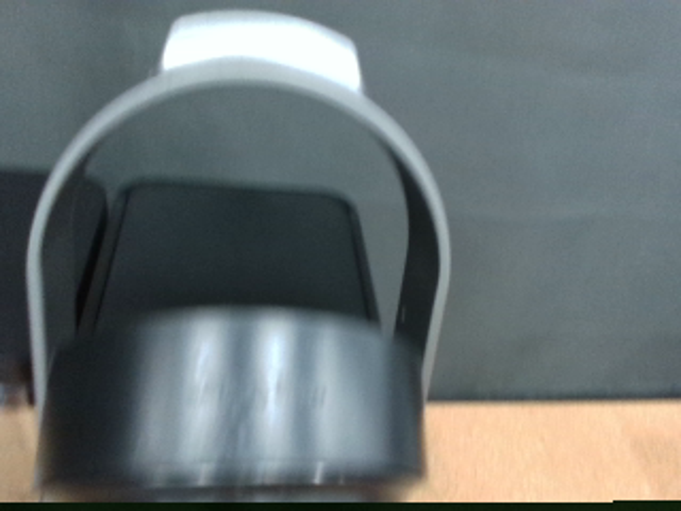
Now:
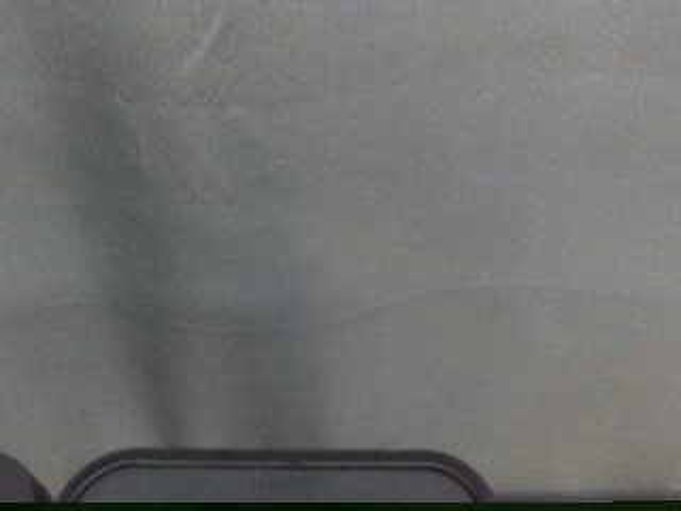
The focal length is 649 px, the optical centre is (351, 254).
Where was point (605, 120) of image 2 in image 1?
[422, 82]
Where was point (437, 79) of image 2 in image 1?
hidden
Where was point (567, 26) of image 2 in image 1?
[398, 18]
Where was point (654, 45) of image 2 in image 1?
[447, 36]
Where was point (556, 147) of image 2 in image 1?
[394, 98]
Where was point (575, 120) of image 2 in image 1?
[404, 80]
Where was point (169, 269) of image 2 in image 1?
[133, 162]
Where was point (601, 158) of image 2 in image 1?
[420, 109]
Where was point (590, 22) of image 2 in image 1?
[411, 17]
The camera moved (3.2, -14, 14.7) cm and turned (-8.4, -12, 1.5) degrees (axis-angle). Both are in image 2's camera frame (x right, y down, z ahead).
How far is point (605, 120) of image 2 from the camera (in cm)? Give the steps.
Match in image 1: (422, 82)
Lens distortion: small
With the camera's turn undone = (422, 82) rotated by (8.4, 12, -1.5) degrees = (567, -40)
Parallax in y = -40 - 120 = -160 px
Pixels from centre = -40 - 254 = -294 px
Depth = (focal length * move down - pixels from centre * move ahead) / parallax = (649 * (-14) - (-294) * 14.7) / (-160) = (-9086 - (-4321.8)) / (-160) = -4764.2 / (-160) = 29.8 cm
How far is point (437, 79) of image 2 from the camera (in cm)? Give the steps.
Match in image 1: hidden, so can't triangulate
Estimated depth ≈ 27.3 cm
